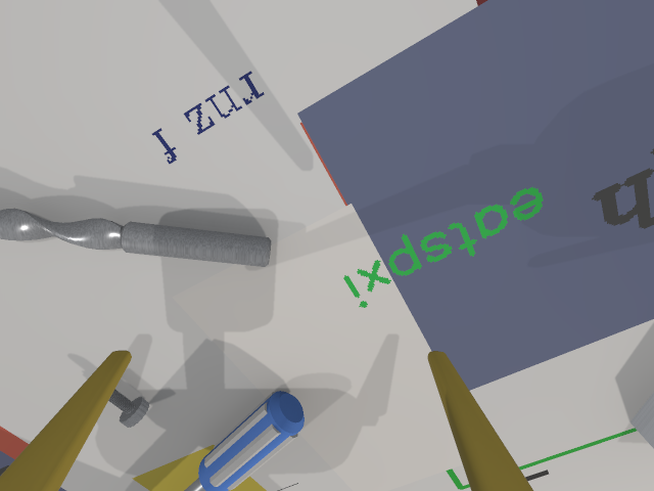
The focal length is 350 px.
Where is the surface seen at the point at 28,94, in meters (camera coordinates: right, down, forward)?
(-0.088, -0.044, 0.103)

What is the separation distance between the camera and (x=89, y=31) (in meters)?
0.10

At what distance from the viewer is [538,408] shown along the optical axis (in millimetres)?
180

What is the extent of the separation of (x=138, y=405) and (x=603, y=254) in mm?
204

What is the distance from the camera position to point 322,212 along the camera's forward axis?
0.12 metres

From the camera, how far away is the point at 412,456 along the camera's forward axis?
7.61 inches

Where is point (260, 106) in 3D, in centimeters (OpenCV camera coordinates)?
(-2.0, -4.2, 10.8)

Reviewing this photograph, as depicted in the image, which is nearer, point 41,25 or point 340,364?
point 41,25

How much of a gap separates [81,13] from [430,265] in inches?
5.29

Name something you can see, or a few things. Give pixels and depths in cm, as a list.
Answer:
- screwdriver (250,443): 15.3 cm
- bolt (130,408): 15.5 cm

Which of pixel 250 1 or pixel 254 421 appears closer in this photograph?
pixel 250 1

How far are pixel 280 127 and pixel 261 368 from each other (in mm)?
104

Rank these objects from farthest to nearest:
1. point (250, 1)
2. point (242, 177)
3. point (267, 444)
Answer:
point (267, 444), point (242, 177), point (250, 1)

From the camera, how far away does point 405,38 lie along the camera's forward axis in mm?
102

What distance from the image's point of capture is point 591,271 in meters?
0.14

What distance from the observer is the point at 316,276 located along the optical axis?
0.14 metres

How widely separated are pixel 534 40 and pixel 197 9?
9.6cm

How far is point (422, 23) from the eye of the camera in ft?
0.33
